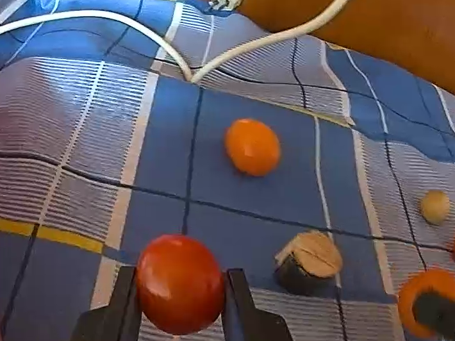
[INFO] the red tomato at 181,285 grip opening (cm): 2.5
